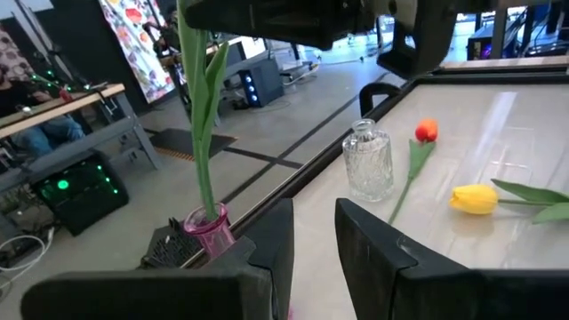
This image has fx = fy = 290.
How much more distant than the surface at (169,236) is the surface at (103,64)? Roughly is fine. Reply in plain English.
Answer:
About 3.1 m further away.
Give an estimate of the distance between the surface at (169,236) and the surface at (251,87). Roughly is fine. Reply in plain English.
Answer:
Just about 3.0 m.
Estimate the true distance between the surface at (256,142) and the surface at (489,156). Roughly is fine. Reply in plain English.
Answer:
2.5 m
what depth is the surface at (256,142) at
Roughly is fine. Reply in plain English.
Answer:
2.8 m or so.
Tell me the distance from the viewpoint to the surface at (489,156). Roughly is fine. Reply in plain English.
Answer:
Somewhere near 0.4 m.
Looking at this photo, what's the depth of the surface at (132,220)? Roughly is fine. Reply in plain English.
Answer:
It's about 2.1 m away.
